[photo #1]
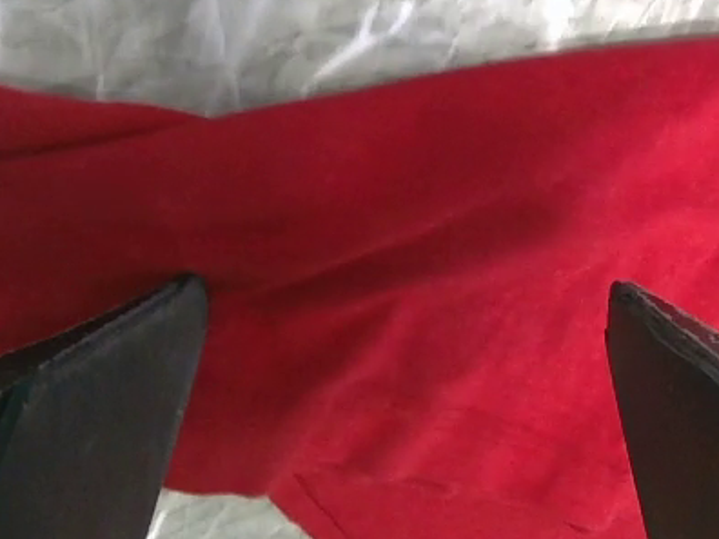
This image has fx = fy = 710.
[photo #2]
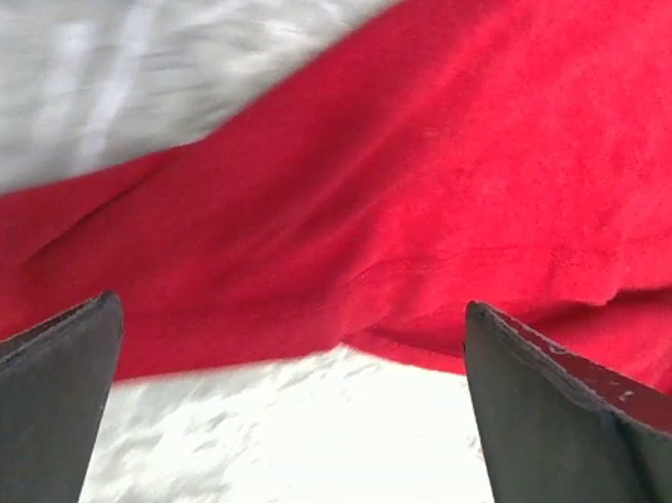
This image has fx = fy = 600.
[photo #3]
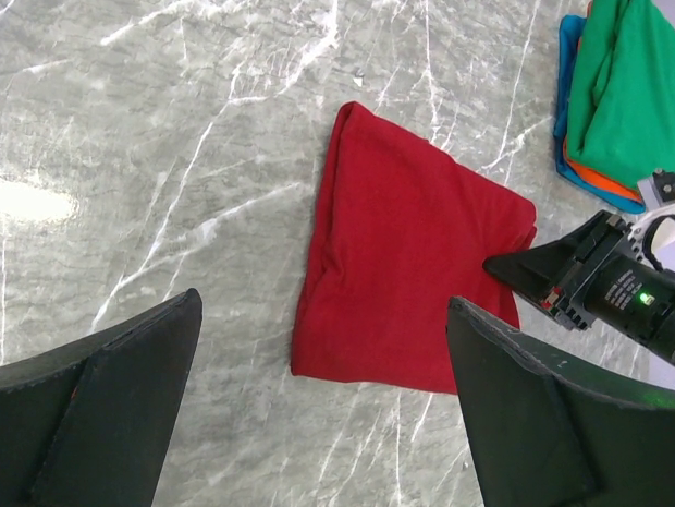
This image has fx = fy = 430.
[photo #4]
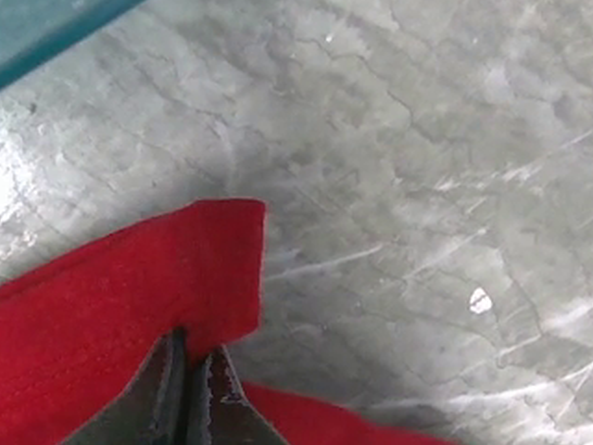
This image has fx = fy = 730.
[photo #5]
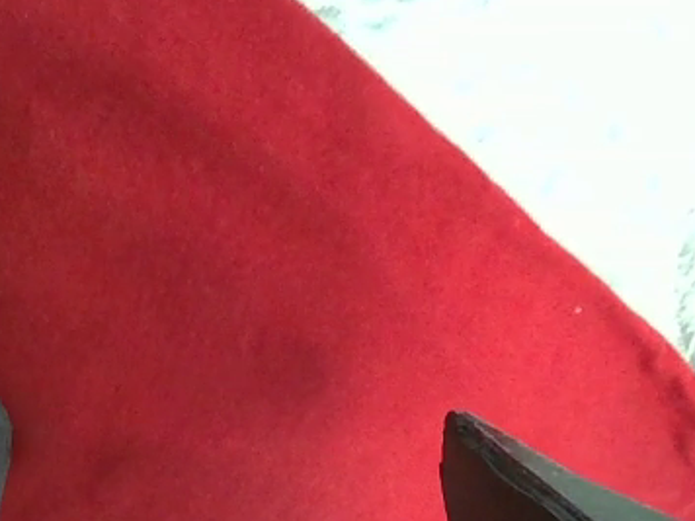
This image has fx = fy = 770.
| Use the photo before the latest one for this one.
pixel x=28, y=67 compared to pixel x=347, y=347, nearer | Pixel x=28, y=67. |
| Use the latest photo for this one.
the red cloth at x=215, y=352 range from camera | 171 millimeters. |
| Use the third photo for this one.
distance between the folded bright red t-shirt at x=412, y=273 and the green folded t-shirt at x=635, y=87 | 365 millimeters. |
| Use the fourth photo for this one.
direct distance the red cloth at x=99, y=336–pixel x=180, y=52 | 74 millimeters. |
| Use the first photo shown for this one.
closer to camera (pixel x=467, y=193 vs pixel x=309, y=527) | Pixel x=467, y=193. |
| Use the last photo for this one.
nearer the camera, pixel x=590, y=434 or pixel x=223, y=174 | Pixel x=223, y=174. |
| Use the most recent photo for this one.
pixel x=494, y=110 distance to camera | 218 millimeters. |
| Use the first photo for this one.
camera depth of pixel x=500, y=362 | 211 millimeters. |
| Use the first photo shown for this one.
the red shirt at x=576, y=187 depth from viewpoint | 190 millimeters. |
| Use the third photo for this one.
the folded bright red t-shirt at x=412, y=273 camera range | 370 millimeters. |
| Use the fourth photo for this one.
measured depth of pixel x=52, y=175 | 175 millimeters. |
